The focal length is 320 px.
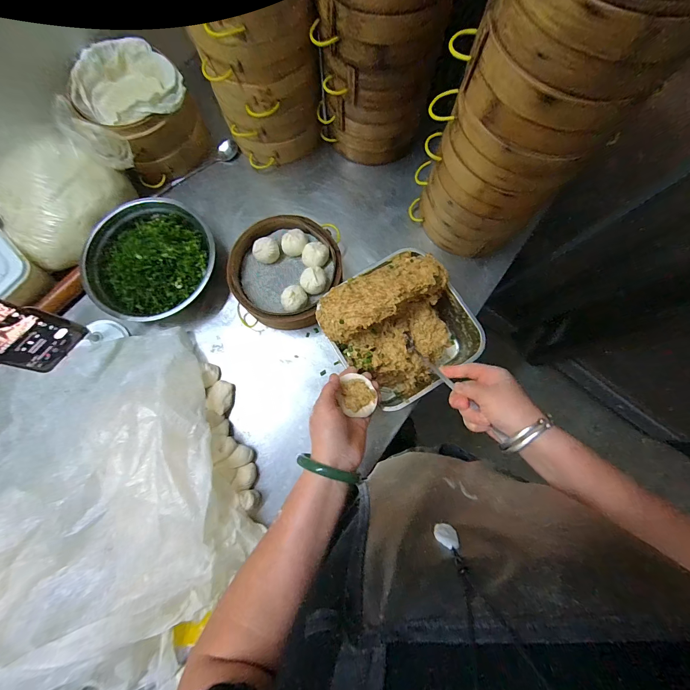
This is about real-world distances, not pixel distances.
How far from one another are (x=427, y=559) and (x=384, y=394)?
332mm

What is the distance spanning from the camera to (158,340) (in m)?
0.512

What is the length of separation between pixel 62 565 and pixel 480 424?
57.0 cm

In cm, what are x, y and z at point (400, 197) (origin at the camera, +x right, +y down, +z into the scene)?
(10.3, -27.0, 58.8)

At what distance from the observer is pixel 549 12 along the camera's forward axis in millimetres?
241

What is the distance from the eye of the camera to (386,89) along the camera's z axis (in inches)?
17.95

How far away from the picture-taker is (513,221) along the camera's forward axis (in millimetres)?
455

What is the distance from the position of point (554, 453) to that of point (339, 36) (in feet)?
1.788

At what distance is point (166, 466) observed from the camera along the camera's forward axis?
1.398 feet

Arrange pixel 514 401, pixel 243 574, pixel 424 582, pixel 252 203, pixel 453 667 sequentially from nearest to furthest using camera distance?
pixel 453 667 → pixel 424 582 → pixel 243 574 → pixel 514 401 → pixel 252 203

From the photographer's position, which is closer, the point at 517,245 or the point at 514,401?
the point at 514,401

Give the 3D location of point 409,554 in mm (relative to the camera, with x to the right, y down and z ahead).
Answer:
(43, 139, 215)

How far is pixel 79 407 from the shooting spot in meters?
0.493

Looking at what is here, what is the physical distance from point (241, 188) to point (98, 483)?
1.722ft

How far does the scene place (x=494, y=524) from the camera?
0.243 metres

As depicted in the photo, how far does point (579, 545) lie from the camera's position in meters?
0.206

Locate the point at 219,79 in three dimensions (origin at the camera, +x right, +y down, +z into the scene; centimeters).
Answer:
(-17.9, -38.1, 46.1)

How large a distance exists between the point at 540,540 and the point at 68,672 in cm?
56.4

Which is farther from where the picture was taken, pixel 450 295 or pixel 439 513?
pixel 450 295

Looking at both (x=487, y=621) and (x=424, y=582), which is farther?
(x=424, y=582)

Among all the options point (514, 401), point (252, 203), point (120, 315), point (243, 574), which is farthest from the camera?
point (252, 203)

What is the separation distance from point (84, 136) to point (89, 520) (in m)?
0.547

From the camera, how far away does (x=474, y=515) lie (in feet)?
0.845
